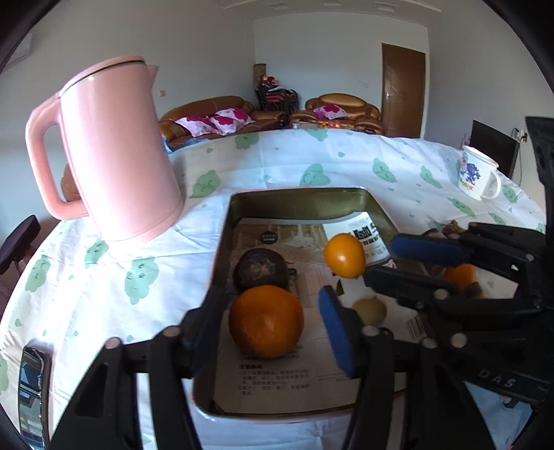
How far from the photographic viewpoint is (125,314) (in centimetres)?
15.3

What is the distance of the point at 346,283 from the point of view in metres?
0.174

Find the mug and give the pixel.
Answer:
(476,176)

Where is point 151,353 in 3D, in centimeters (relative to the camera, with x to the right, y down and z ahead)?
(-4.5, 4.4, 6.1)

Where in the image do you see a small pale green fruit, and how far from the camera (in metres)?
(370, 310), 0.134 metres

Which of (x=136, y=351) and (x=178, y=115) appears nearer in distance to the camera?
(x=136, y=351)

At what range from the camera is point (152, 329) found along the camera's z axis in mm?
144

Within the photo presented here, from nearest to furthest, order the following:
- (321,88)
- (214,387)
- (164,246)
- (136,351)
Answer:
1. (136,351)
2. (214,387)
3. (164,246)
4. (321,88)

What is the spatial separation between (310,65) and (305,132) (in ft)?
13.822

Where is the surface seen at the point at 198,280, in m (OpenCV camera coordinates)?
(-0.067, 0.041, 0.186)

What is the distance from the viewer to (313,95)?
344.7 cm

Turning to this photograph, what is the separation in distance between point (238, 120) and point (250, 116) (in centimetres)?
69.2

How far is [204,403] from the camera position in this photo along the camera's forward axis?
0.081 metres

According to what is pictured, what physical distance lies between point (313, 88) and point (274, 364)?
14.757 ft

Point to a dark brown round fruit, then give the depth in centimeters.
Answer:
(260,270), 15.6 centimeters

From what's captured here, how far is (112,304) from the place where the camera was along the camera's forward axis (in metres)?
0.161

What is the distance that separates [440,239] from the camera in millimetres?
105

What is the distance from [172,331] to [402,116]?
4.566 m

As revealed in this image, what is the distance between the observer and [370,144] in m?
0.358

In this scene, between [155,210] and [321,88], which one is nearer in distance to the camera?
[155,210]
